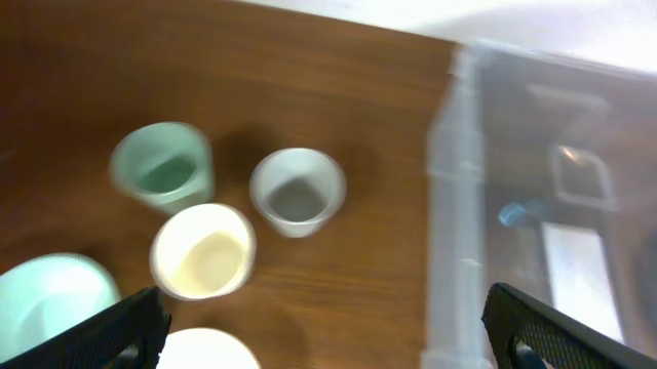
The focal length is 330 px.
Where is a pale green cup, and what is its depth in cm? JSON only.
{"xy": [160, 165], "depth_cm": 35.6}
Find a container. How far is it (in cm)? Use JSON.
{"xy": [541, 150], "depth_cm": 44.9}
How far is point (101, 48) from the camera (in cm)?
45.5
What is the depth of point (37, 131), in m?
0.393
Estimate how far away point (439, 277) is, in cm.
36.5
